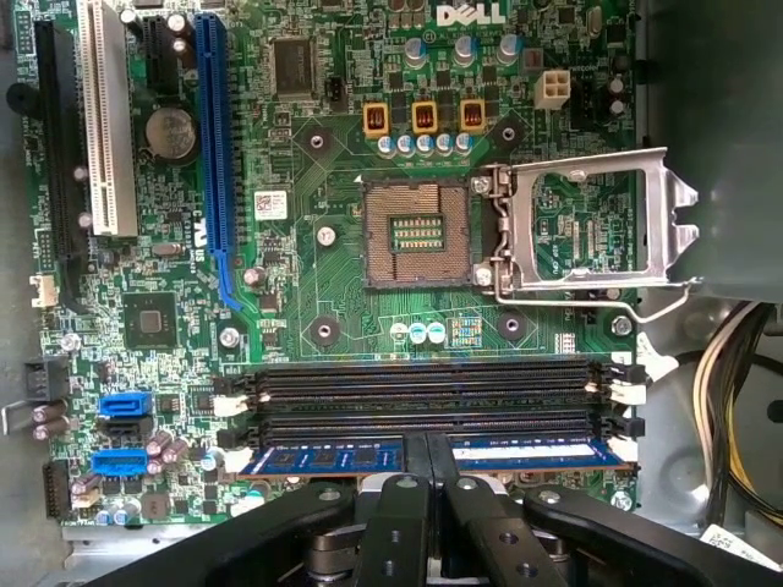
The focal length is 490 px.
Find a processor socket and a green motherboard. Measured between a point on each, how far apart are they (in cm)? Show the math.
Processor socket: pixel (416, 234), depth ≈ 19.0 cm
Green motherboard: pixel (306, 283), depth ≈ 19.4 cm
Gap across the image ≈ 4.8 cm
Depth gap = 19.4 - 19.0 = 0.4 cm
Distance = √(gap across the image² + depth gap²) = √(4.8² + 0.4²) = 4.8 cm
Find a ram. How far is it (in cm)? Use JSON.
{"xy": [324, 457], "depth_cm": 18.1}
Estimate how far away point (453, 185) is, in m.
0.188
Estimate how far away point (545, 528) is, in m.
0.102
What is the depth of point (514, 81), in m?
0.185
